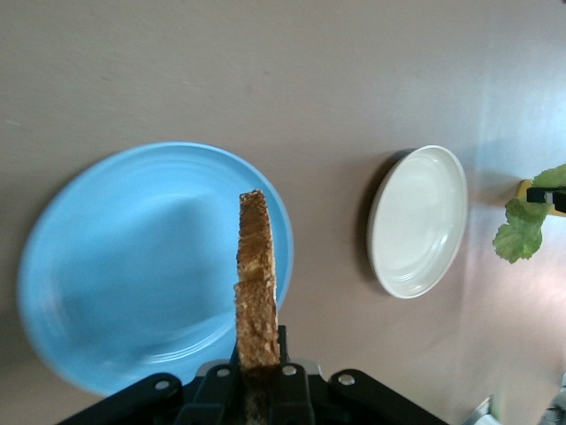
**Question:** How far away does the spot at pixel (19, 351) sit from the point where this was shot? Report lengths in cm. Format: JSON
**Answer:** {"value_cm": 23.0}

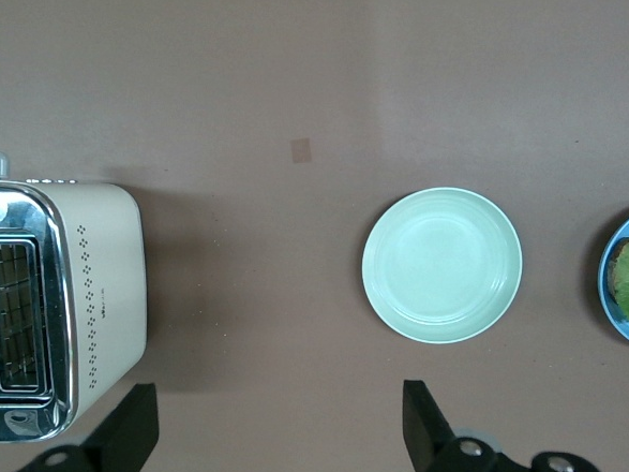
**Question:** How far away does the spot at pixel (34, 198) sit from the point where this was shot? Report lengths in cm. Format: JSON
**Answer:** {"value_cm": 36.0}

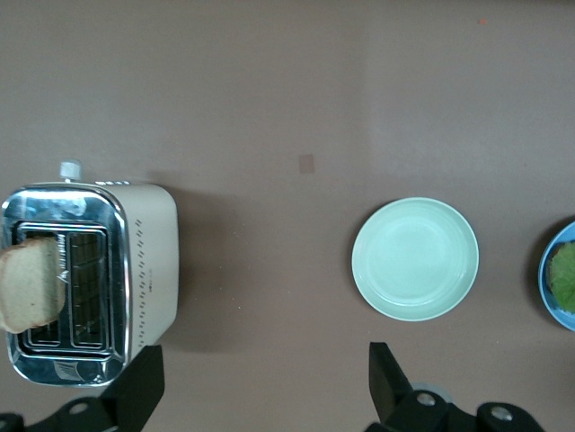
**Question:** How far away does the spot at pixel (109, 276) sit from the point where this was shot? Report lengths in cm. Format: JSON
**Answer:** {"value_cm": 40.3}

